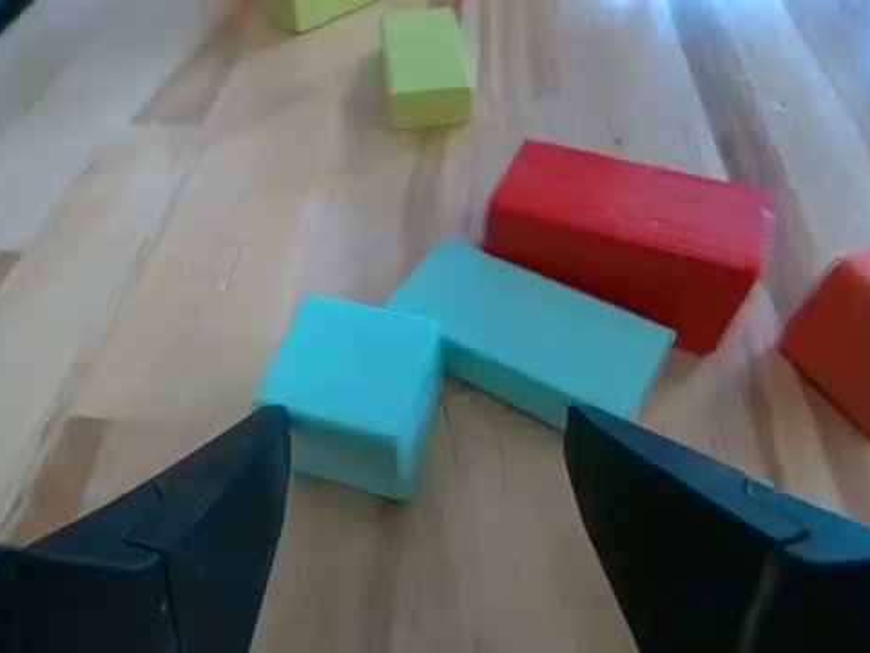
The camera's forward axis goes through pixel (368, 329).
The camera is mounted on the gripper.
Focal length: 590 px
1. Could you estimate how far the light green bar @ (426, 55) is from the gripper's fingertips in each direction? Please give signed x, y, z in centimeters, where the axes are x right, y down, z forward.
[0.6, -11.5, 10.1]
